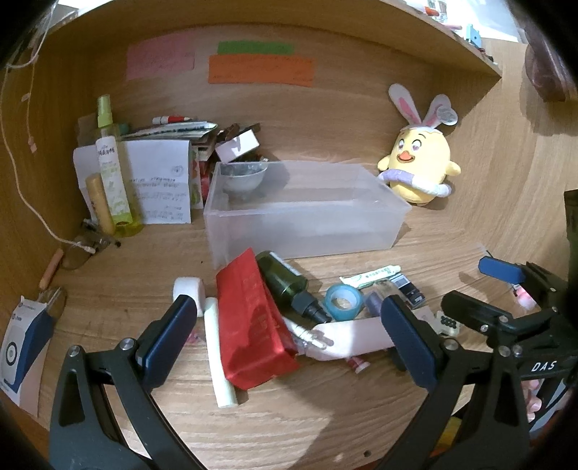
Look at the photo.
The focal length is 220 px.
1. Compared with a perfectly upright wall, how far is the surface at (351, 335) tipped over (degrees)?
Roughly 68°
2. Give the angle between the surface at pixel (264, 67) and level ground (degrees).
Roughly 89°
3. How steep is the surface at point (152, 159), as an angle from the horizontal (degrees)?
Roughly 88°
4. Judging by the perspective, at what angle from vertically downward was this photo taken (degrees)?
Roughly 54°
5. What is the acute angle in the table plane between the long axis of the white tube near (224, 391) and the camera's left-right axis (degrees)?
Roughly 71°
